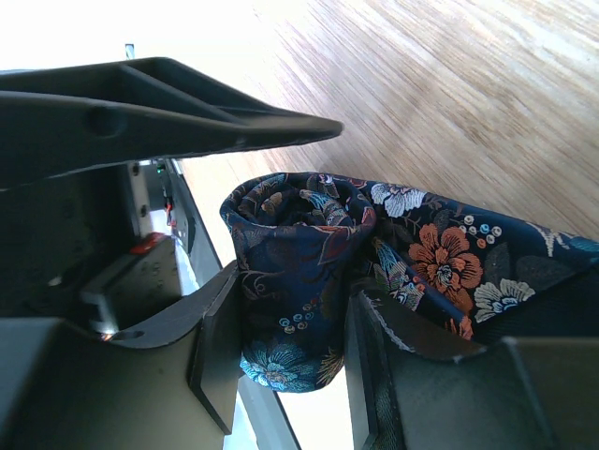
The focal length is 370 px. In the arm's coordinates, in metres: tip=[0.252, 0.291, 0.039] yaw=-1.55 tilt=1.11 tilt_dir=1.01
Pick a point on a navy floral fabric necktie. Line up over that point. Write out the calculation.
Navy floral fabric necktie: at (460, 262)
Going straight down, the gripper lands at: (355, 252)
Error right in the picture ≈ 0.058 m
Error up in the picture ≈ 0.023 m, ignoring height (the point only appears below the landing spot because of the viewpoint)
Picture right, in the arm's axes = (cos(yaw), sin(yaw)) = (cos(-1.55), sin(-1.55)) = (0.021, -1.000)
Picture up, in the arm's axes = (-sin(yaw), cos(yaw)) = (1.000, 0.021)
Move = error right × picture right + error up × picture up = 0.058 × (0.021, -1.000) + 0.023 × (1.000, 0.021) = (0.024, -0.058) m
Target = tip + move = (0.252, 0.291) + (0.024, -0.058) = (0.276, 0.233) m
Distance to move = √(0.024² + (-0.058)²) = 0.063 m
Lined up to begin with (within 0.02 m)? 0.063 ≥ 0.02, so no
